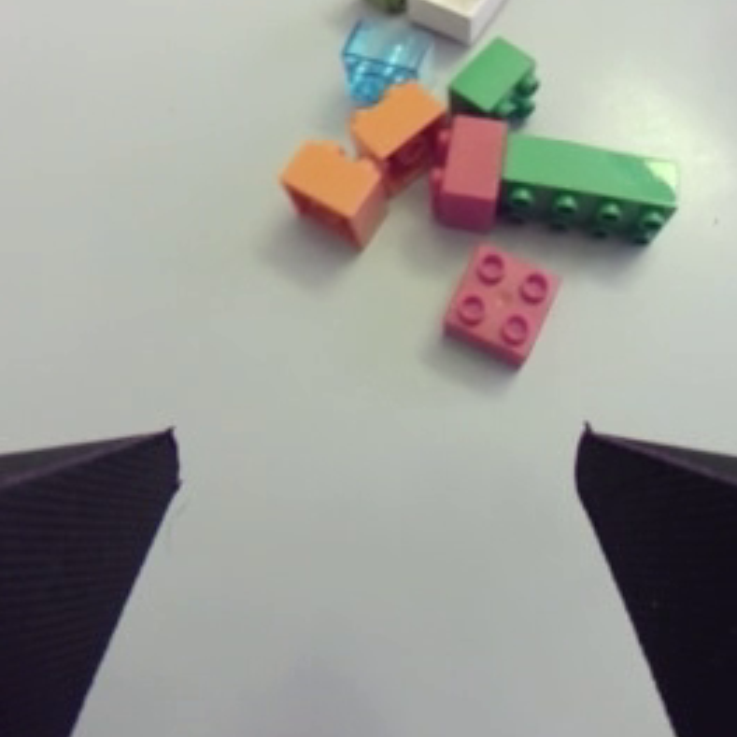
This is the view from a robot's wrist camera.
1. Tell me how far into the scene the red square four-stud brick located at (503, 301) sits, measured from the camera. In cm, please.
21.0
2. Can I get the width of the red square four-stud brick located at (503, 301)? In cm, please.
3.1
